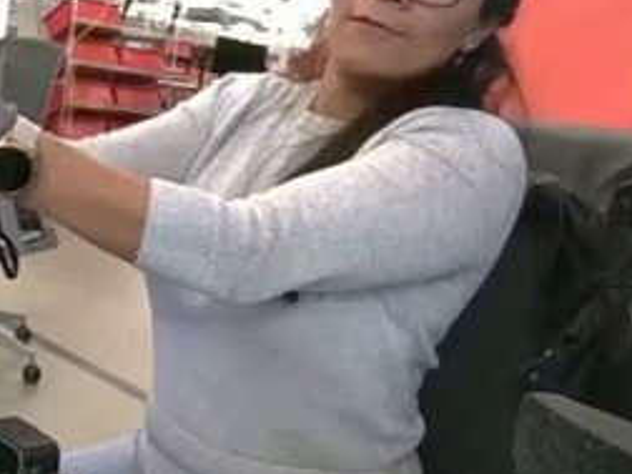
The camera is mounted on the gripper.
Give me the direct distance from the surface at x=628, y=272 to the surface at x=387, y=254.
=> about 192 millimeters
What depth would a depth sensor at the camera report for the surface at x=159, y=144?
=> about 747 millimeters
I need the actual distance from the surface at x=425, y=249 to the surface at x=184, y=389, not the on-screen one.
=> about 233 millimeters
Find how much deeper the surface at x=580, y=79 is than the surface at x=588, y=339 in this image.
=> about 960 millimeters
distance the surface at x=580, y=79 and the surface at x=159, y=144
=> about 1097 millimeters
